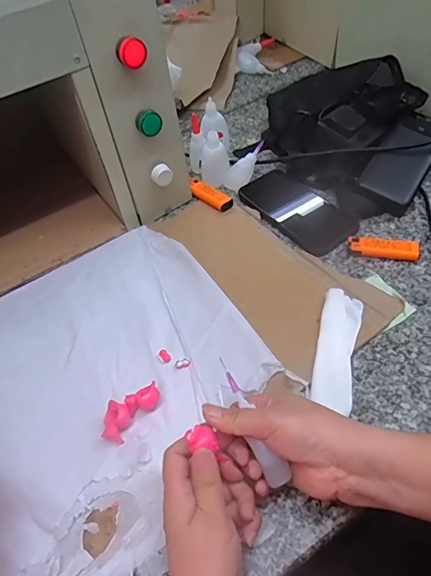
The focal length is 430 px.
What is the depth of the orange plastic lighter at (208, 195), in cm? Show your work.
Edge pixels: (190, 181), (233, 205)
Real size ~ 7.0 cm
Size in the image = sqrt((233 - 190)**2 + (205 - 181)**2) = 49 px
Distance = focal length * real size / size in the image = 430 * 7.0 / 49 = 61.4 cm
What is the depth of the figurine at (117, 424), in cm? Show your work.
Edge pixels: (123, 402), (112, 441)
Real size ~ 3.7 cm
Size in the image = sqrt((123 - 112)**2 + (441 - 402)**2) = 41 px
Distance = focal length * real size / size in the image = 430 * 3.7 / 41 = 38.8 cm
